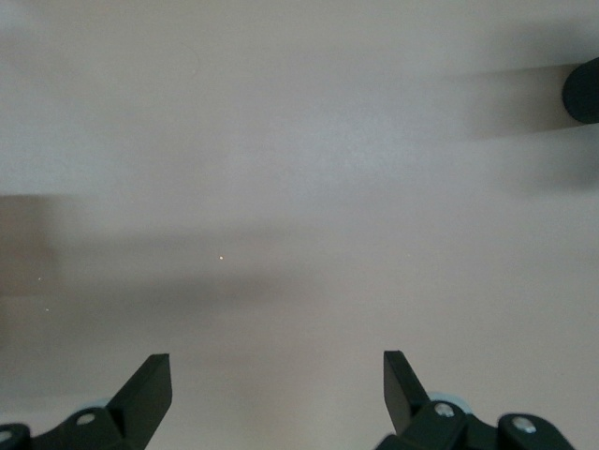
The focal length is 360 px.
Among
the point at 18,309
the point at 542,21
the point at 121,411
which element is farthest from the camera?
the point at 18,309

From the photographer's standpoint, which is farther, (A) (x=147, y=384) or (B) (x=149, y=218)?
(B) (x=149, y=218)

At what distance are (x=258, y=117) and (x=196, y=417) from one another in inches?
20.92

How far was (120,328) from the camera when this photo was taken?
621 mm

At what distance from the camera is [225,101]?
57.3 centimetres

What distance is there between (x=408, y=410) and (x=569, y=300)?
649 millimetres

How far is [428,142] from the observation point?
22.82 inches

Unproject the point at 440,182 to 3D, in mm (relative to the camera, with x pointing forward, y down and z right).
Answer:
(587, -72, 225)

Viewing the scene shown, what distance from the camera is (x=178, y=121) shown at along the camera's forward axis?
1.893ft

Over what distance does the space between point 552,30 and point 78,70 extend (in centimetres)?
74.5

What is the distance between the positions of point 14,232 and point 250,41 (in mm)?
500

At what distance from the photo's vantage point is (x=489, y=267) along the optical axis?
0.605 metres

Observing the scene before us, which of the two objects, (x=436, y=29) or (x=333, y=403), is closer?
(x=436, y=29)

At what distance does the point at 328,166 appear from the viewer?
58.5 cm

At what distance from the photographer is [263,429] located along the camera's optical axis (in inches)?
25.36

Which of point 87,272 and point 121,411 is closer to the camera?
point 121,411

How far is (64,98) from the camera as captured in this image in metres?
0.572

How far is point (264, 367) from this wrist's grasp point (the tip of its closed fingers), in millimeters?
504

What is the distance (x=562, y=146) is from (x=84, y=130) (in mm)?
770

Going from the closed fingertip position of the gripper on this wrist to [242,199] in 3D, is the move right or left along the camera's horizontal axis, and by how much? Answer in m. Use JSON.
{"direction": "left", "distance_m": 0.085}

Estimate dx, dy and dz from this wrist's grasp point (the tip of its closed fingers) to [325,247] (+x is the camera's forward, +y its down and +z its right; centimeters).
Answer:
(43.8, -2.6, 4.9)

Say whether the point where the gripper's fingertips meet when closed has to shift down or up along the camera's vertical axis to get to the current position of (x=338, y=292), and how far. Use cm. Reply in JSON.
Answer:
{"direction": "down", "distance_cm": 5.2}

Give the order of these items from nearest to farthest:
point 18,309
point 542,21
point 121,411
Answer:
1. point 121,411
2. point 542,21
3. point 18,309

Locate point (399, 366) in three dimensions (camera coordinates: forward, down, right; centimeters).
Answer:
(13.4, 5.2, 3.6)

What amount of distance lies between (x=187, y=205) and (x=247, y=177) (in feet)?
0.359

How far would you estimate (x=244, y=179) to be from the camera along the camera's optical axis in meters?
0.588

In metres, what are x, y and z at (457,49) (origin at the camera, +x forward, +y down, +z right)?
(0.561, -0.277, 0.243)
